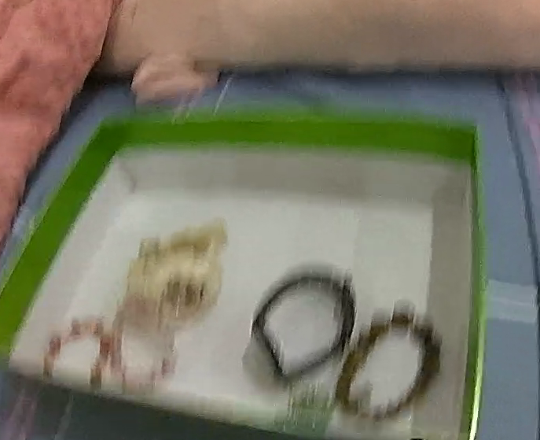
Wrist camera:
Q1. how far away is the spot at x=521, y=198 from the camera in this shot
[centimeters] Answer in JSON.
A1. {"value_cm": 33.4}

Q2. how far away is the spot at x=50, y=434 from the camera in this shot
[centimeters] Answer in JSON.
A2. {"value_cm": 27.0}

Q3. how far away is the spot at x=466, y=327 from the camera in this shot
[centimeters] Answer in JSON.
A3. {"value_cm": 23.5}

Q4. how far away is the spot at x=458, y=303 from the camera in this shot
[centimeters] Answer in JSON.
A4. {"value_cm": 27.1}

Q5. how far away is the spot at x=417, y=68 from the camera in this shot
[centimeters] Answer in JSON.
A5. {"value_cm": 45.3}

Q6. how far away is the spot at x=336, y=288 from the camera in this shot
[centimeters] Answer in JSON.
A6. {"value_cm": 28.7}

